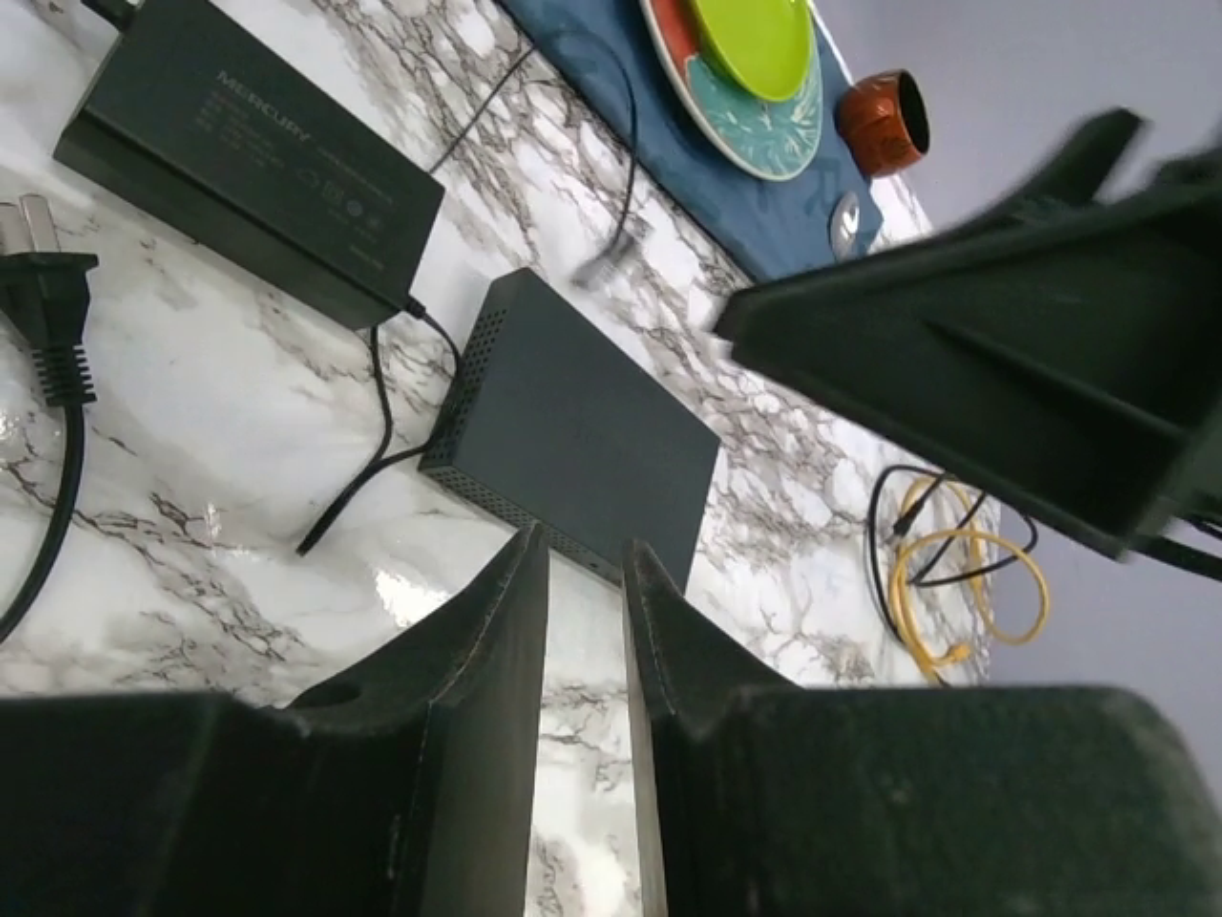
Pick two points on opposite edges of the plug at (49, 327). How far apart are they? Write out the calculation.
Physical size ≈ 5.7 cm
Endpoints: (49, 213), (49, 405)
Size in pixels = 405 - 213 = 192 px
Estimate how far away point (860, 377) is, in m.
0.144
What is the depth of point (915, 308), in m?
0.140
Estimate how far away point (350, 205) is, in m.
0.253
